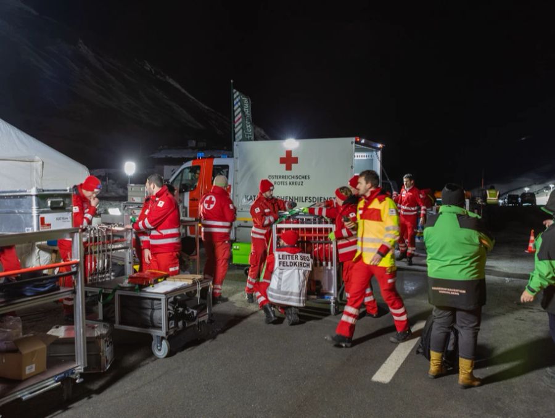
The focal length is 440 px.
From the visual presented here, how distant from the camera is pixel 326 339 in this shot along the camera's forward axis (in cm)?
483

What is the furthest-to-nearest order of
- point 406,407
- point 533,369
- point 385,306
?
point 385,306 > point 533,369 > point 406,407

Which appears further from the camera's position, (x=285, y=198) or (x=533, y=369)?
(x=285, y=198)

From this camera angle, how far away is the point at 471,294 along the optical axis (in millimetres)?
3531

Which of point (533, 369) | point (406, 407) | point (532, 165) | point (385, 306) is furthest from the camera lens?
point (532, 165)

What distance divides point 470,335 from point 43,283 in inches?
134

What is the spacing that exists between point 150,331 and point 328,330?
2.08 metres

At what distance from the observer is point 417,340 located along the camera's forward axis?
15.7 feet

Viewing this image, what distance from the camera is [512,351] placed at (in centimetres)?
448

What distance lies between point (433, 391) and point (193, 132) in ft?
146

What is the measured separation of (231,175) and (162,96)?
153 ft

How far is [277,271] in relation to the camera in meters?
5.39

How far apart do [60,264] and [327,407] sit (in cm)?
226

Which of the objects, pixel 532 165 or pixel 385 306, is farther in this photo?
pixel 532 165

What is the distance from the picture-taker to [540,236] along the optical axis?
351 centimetres

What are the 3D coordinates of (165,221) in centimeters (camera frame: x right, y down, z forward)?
(-137, 16, 537)

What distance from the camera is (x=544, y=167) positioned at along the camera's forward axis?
240 feet

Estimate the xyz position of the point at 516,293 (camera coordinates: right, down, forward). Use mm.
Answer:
(3806, 1345, 6980)

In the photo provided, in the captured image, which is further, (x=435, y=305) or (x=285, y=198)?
(x=285, y=198)

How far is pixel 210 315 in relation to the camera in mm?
5215

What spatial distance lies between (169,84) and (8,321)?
58.8 meters

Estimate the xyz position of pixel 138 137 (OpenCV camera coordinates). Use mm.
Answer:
(-13166, -6773, 41500)

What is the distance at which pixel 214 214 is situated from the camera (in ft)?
20.6
